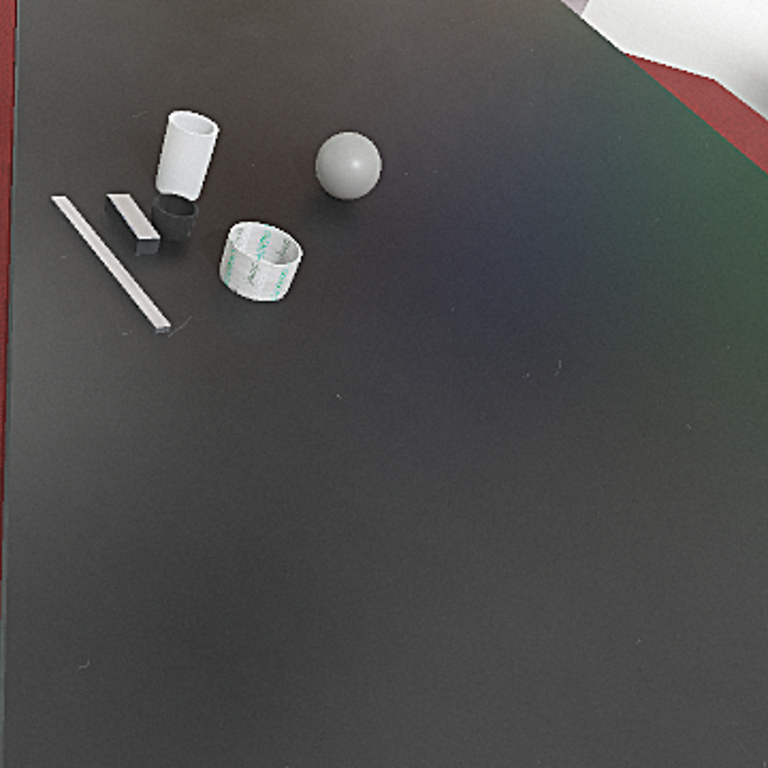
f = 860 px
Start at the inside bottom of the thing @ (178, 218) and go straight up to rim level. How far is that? 17 mm
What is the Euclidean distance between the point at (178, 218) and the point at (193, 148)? 66 mm
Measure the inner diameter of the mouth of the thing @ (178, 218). 28 mm
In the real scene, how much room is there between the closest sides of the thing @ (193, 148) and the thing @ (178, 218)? 29 mm
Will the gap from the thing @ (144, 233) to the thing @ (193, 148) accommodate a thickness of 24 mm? yes
